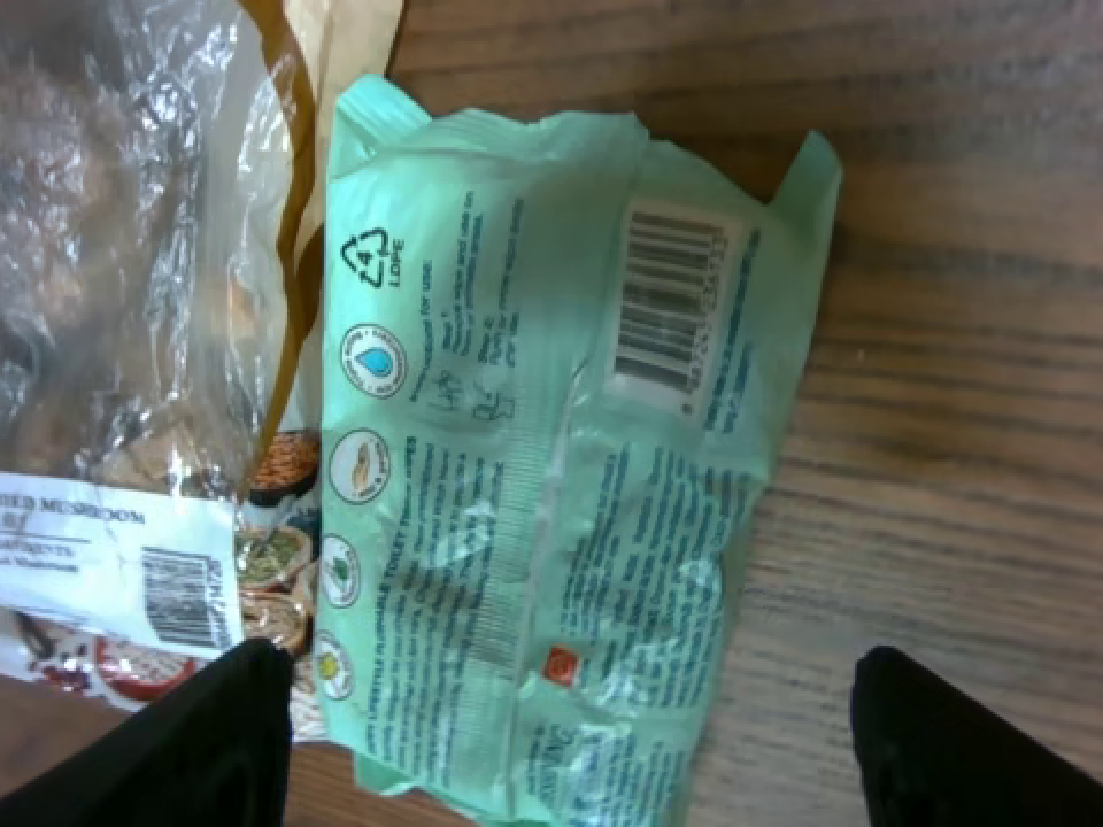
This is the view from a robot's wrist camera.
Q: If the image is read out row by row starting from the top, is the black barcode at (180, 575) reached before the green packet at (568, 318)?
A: No
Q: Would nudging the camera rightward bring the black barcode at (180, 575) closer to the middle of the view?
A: No
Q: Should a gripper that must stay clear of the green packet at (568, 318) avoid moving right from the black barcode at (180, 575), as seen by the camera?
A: Yes
